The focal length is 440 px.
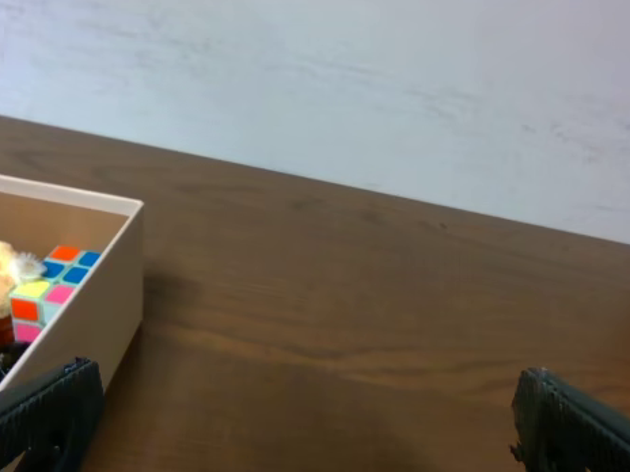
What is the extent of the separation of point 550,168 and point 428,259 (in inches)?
9.63

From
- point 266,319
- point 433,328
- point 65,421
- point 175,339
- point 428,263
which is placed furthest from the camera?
point 428,263

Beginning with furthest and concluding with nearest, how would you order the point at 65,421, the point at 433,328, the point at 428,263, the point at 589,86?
the point at 589,86 > the point at 428,263 > the point at 433,328 > the point at 65,421

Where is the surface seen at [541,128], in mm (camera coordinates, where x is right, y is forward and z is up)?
(289, 568, 138)

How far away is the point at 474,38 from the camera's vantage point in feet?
1.686

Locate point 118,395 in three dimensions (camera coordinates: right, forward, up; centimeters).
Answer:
(-12.3, 27.1, -10.0)

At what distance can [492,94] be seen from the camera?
21.51 inches

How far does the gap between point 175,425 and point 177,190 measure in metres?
0.308

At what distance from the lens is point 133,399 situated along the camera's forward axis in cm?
27.2

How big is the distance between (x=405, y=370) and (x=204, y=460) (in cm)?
16.4

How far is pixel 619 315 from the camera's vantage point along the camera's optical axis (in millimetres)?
479

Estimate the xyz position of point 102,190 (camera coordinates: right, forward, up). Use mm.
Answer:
(-232, 473, 50)

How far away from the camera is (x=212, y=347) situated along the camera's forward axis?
1.052 ft

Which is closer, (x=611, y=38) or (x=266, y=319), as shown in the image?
(x=266, y=319)

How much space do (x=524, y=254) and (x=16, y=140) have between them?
64.7 centimetres

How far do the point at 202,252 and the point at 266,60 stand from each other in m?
0.259

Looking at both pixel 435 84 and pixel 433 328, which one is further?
pixel 435 84

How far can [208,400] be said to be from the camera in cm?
28.2

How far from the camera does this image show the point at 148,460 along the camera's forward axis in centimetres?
24.1

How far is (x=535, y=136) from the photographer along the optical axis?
57.3cm

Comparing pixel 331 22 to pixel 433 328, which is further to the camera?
pixel 331 22

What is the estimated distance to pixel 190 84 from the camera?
0.548m

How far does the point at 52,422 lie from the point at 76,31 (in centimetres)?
57.3
